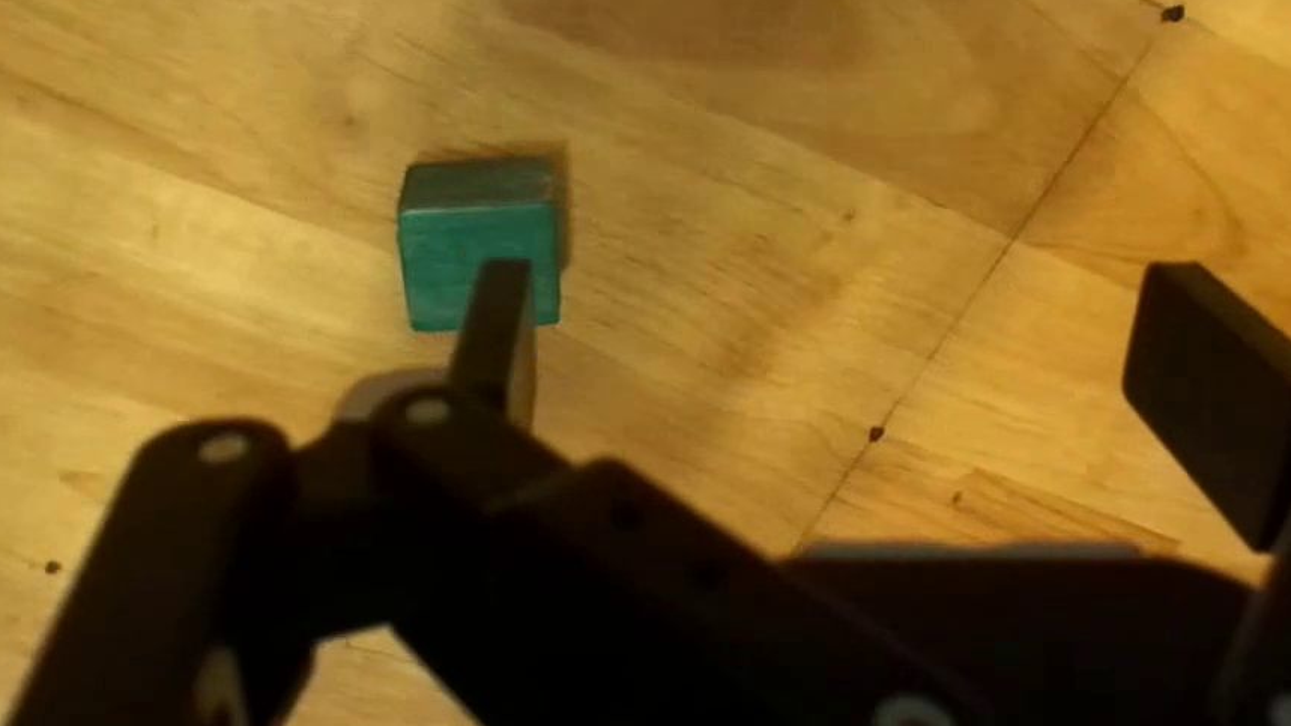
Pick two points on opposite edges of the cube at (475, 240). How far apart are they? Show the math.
True size ≈ 4.2 cm
Opposite edges: (399, 245), (567, 235)
Size in the image = √((567 - 399)² + (245 - 235)²) = 168 px
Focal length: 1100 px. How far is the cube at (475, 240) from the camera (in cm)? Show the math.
Depth = focal length × true size / size in the image = 1100 × 4.2 / 168 = 27.5 cm
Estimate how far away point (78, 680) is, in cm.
7.9
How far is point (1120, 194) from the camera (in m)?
0.31
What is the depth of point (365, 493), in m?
0.11
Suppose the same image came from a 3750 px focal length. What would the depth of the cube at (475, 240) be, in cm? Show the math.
Depth = focal length × true size / size in the image = 3750 × 4.2 / 168 = 93.8 cm
